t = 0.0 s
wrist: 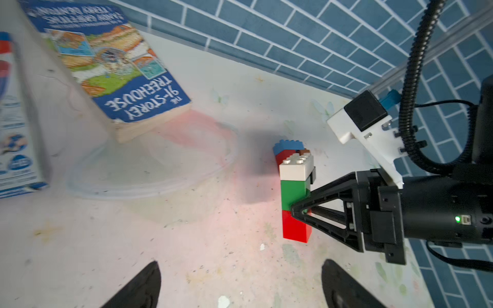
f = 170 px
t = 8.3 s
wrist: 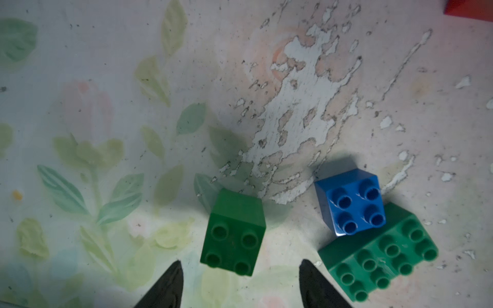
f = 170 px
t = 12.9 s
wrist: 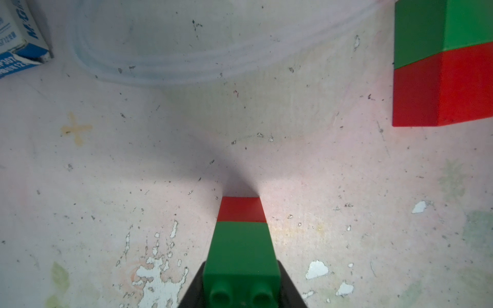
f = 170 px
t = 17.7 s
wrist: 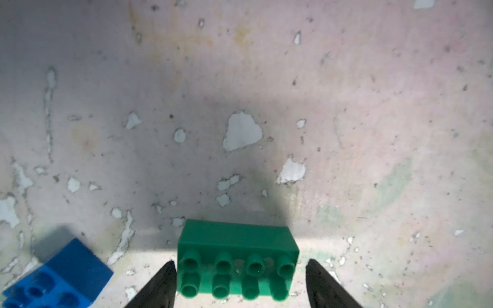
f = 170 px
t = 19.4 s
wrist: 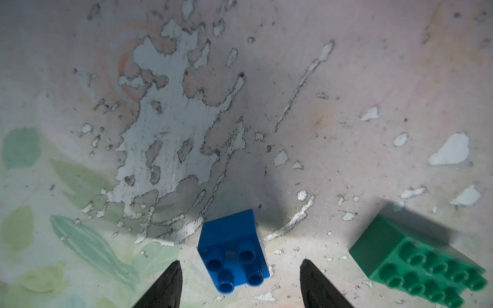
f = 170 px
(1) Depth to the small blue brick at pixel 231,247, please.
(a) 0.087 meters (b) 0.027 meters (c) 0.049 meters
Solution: (a) 0.087 meters
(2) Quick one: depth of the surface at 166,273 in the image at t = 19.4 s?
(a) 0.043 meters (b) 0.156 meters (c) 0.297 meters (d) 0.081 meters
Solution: (d) 0.081 meters
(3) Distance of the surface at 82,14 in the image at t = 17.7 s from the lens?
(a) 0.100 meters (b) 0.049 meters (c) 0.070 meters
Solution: (c) 0.070 meters
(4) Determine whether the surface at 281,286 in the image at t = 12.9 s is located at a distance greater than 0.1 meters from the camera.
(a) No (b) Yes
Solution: (a) No
